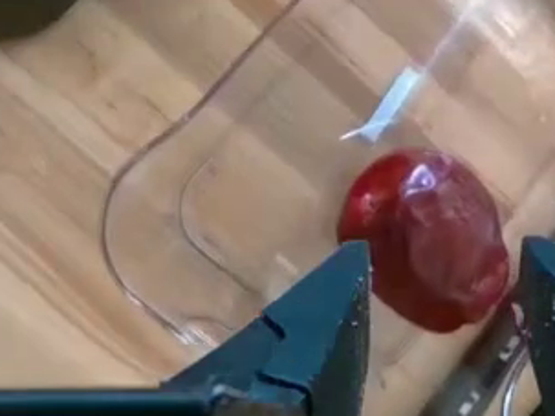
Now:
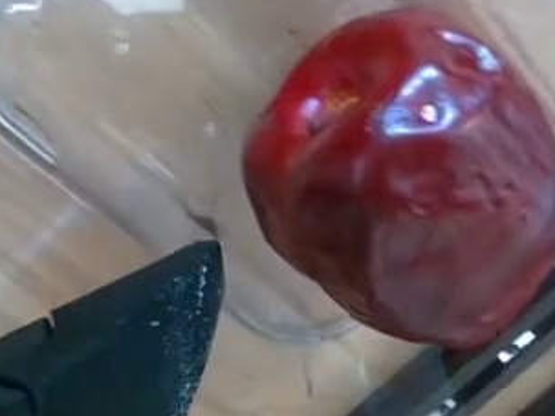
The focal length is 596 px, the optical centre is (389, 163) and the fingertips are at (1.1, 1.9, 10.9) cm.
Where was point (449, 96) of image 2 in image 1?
[432, 174]
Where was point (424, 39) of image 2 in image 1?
[416, 155]
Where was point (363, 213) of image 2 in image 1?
[403, 229]
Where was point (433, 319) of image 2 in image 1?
[446, 286]
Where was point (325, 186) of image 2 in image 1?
[383, 225]
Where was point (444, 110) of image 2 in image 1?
[430, 180]
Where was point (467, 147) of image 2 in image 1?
[444, 193]
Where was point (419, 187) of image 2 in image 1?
[426, 213]
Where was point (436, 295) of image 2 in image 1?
[445, 269]
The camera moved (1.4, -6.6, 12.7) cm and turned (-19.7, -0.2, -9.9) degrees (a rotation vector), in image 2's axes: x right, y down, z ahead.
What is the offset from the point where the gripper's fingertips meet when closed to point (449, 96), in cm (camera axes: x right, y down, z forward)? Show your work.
Same point in image 1: (432, 174)
Lens distortion: small
With the camera's turn undone = (432, 174) rotated by (19.7, 0.2, 9.9) degrees = (452, -29)
Shift in y = -29 - 96 = -125 px
Pixels from centre = -29 - 163 = -192 px
Depth = (focal length * move down - pixels from centre * move ahead) / shift = (596 * (-6.6) - (-192) * 12.7) / (-125) = (-3933.6 - (-2438.4)) / (-125) = -1495.2 / (-125) = 12.0 cm
Right of the camera = (x - centre x) * depth / focal length = (449 - 389) * 12.0 / 596 = 1.2 cm
Down from the camera = (y - centre y) * depth / focal length = (96 - 163) * 12.0 / 596 = -1.3 cm
From the fingertips = (right, down, depth) - fingertips = (1.2, -1.3, 12.0) - (1.1, 1.9, 10.9) = (0.1, -3.2, 1.1) cm
If I closed now, would that point be between the fingertips? no
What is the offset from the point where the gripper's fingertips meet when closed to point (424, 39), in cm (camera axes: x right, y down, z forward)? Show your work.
Same point in image 1: (416, 155)
Lens distortion: small
With the camera's turn undone = (416, 155) rotated by (19.7, 0.2, 9.9) degrees = (440, -53)
Shift in y = -53 - 39 = -92 px
Pixels from centre = -53 - 163 = -216 px
Depth = (focal length * move down - pixels from centre * move ahead) / shift = (596 * (-6.6) - (-216) * 12.7) / (-92) = (-3933.6 - (-2743.2)) / (-92) = -1190.4 / (-92) = 12.9 cm
Right of the camera = (x - centre x) * depth / focal length = (424 - 389) * 12.9 / 596 = 0.8 cm
Down from the camera = (y - centre y) * depth / focal length = (39 - 163) * 12.9 / 596 = -2.7 cm
From the fingertips = (right, down, depth) - fingertips = (0.8, -2.7, 12.9) - (1.1, 1.9, 10.9) = (-0.3, -4.6, 2.0) cm
If I closed now, would that point be between the fingertips? no
